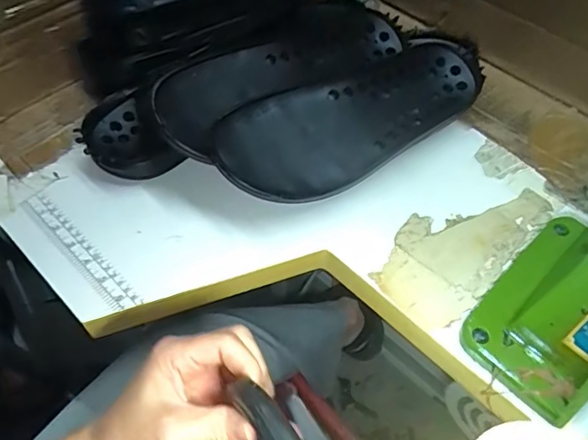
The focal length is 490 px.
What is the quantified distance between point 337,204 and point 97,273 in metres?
0.237

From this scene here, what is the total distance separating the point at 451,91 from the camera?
55.2 cm

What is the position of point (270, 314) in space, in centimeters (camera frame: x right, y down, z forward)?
(-3.4, 13.7, 71.0)

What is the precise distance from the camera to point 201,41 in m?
0.560

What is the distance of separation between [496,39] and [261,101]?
0.333m

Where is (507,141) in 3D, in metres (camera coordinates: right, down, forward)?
(0.240, -0.088, 0.556)

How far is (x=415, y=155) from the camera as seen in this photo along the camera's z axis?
0.531 m

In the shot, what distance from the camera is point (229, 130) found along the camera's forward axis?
0.446 m

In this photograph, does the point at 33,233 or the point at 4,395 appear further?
the point at 4,395

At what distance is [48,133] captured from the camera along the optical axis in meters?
0.523

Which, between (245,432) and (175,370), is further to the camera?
(175,370)

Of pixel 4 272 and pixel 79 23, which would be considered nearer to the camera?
pixel 79 23

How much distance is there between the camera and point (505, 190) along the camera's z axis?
1.722ft

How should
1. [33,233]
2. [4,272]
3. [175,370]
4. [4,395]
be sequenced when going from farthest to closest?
1. [4,272]
2. [4,395]
3. [33,233]
4. [175,370]

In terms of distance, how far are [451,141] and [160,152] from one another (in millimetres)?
317

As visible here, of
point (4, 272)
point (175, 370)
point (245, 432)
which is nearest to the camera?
point (245, 432)

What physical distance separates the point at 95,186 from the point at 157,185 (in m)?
0.061

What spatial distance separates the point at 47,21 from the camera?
522 mm

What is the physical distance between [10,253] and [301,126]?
3.047 feet

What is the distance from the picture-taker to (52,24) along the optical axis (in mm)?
530

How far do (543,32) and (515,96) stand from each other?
89 mm

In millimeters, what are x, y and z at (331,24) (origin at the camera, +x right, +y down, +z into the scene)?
(41, -217, 547)

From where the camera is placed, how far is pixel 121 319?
1.433 ft
